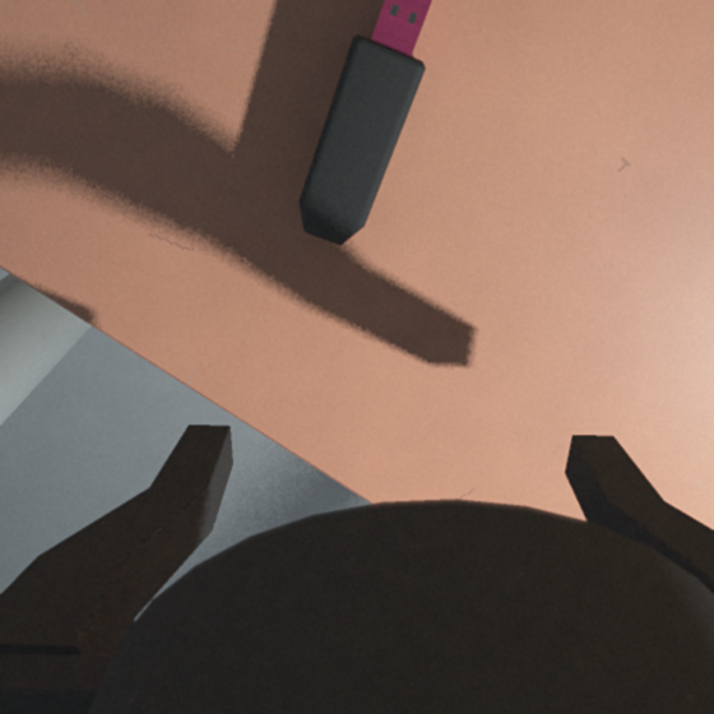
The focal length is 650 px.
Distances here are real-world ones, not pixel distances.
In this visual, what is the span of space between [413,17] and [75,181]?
0.264ft

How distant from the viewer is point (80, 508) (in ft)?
4.09

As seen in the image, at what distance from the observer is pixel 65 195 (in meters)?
0.15

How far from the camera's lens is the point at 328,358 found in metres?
0.16

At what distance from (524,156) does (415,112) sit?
0.03 m

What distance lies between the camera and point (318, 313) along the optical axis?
0.16m

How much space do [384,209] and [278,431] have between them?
0.217 feet

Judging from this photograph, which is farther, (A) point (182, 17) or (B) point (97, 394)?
(B) point (97, 394)

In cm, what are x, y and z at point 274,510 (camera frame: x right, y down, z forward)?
(-15.6, 29.1, 123.3)

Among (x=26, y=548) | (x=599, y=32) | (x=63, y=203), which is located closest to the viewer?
(x=599, y=32)

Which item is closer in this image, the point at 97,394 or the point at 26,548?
the point at 97,394

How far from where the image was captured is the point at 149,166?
0.466 feet

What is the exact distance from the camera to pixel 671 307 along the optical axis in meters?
0.15

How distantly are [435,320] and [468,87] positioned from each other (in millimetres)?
53

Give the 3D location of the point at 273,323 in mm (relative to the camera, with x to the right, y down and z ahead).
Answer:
(-20, -8, 159)

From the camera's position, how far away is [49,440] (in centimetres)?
117.4

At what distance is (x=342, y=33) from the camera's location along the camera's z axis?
0.13m

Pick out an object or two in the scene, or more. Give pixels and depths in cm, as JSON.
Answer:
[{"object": "plug", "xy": [364, 124], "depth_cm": 12.5}]
